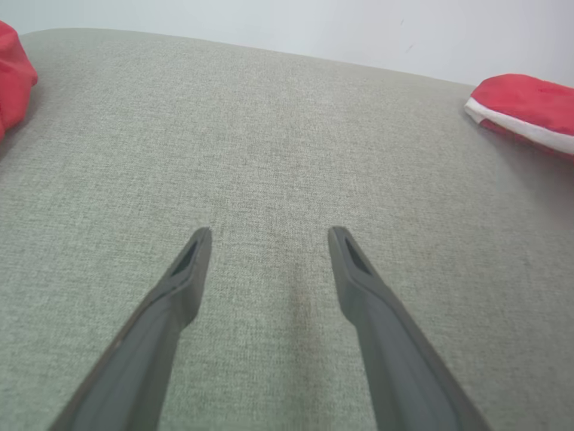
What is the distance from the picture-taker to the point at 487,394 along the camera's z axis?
0.130 metres

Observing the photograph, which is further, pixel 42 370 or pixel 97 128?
pixel 97 128

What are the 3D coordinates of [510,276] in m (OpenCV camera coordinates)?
(0.130, 0.035, 0.171)

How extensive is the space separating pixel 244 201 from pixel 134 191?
0.208ft

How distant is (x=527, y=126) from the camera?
252 millimetres

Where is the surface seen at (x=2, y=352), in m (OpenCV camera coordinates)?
(-0.117, 0.056, 0.103)

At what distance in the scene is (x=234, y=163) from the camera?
0.618 ft

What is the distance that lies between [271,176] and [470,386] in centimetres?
15.1

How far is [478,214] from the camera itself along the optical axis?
19.7 cm

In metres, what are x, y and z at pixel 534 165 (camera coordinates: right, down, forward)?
(0.209, -0.042, 0.251)

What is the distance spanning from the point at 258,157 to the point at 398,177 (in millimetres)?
98

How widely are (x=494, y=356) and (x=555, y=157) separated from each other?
223 mm

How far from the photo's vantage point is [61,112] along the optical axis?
0.643 ft

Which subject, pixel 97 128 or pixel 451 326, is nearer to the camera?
pixel 451 326

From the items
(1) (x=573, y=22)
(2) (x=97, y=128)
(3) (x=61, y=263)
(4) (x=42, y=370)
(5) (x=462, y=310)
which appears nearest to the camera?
(4) (x=42, y=370)

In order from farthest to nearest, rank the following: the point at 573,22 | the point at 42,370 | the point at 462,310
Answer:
the point at 573,22 → the point at 462,310 → the point at 42,370

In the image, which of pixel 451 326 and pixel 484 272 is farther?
pixel 484 272

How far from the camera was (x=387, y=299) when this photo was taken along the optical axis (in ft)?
0.245

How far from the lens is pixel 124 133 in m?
0.190

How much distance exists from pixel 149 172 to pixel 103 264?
6.4 centimetres

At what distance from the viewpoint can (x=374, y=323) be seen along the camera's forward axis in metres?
0.071

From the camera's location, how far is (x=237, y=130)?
0.211 meters

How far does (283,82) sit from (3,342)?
0.277 m
